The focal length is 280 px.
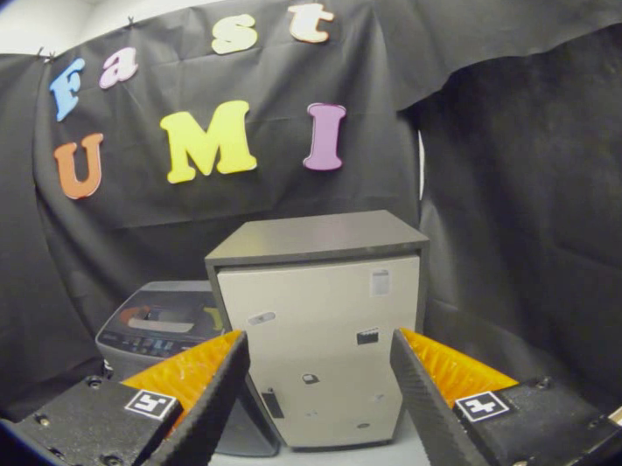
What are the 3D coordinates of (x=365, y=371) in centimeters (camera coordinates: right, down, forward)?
(10.8, 33.3, 51.4)

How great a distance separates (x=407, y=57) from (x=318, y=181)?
0.620 meters

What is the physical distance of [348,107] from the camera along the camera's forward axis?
98.2 centimetres

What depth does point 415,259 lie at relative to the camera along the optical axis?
0.456m

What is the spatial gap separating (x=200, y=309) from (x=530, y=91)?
39.05 inches

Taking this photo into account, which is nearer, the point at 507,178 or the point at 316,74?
the point at 507,178

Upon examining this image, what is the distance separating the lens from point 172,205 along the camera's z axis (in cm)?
102.3

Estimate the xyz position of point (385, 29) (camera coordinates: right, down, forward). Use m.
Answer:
(0.272, -0.896, 0.769)

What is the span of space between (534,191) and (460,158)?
0.301 metres

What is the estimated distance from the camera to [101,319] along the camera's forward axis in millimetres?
1112

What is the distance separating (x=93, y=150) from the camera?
908mm

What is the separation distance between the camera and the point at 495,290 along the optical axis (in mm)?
666

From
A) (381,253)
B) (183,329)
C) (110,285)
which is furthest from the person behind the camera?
(110,285)

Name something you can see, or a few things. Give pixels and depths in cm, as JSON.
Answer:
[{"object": "beige cabinet", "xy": [318, 344], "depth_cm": 48.8}, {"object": "grey washing machine", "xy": [157, 324], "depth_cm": 60.2}]

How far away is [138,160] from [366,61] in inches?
40.81

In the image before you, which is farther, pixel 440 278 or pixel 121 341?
pixel 440 278

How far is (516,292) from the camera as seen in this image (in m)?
0.578

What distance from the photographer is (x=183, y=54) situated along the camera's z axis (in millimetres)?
849
